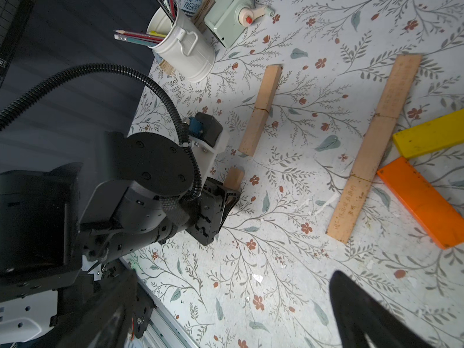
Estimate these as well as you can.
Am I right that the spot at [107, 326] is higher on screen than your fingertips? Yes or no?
no
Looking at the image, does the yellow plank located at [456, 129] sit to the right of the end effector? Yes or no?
yes
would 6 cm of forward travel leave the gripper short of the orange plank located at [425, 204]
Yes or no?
yes
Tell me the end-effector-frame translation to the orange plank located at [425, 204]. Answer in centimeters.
19.6 cm to the right / 3.1 cm down / 10.4 cm forward
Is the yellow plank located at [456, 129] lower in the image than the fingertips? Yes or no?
no
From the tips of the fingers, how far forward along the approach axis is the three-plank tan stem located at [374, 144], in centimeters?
about 16.3 cm
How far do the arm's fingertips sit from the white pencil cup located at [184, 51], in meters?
about 0.398 m
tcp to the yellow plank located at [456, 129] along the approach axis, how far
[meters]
about 0.136 m
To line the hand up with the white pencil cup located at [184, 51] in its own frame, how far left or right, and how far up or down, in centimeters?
9.8 cm to the left / 11.1 cm up
